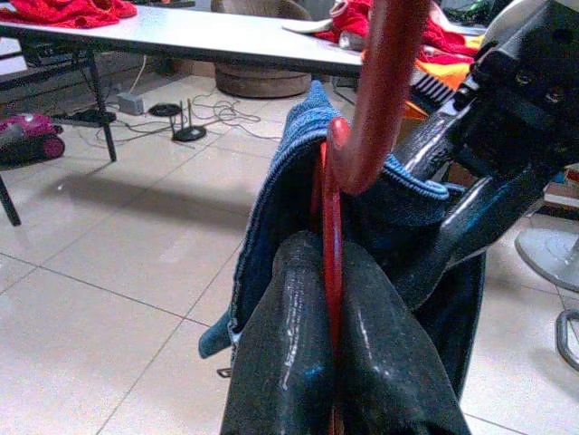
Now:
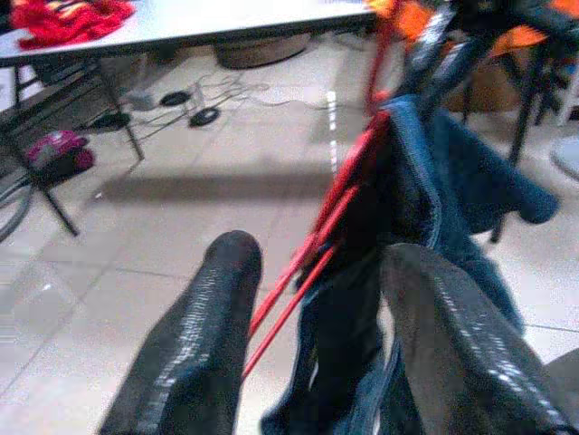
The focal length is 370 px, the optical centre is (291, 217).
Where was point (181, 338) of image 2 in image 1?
on the gripper
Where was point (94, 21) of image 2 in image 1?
[88, 11]
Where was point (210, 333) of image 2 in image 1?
on the gripper
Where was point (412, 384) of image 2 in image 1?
on the gripper
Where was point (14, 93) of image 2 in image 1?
out of view
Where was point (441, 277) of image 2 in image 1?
on the gripper
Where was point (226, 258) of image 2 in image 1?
on the gripper
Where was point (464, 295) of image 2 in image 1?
on the gripper
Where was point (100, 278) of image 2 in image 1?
[32, 277]
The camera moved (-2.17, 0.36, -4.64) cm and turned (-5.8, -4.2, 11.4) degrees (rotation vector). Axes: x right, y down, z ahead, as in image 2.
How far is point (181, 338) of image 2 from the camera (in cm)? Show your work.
In image 1: it moves with the camera, so can't triangulate
Estimated depth: about 6.0 cm
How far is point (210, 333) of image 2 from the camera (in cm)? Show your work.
In image 1: it moves with the camera, so can't triangulate
Estimated depth: about 6.1 cm
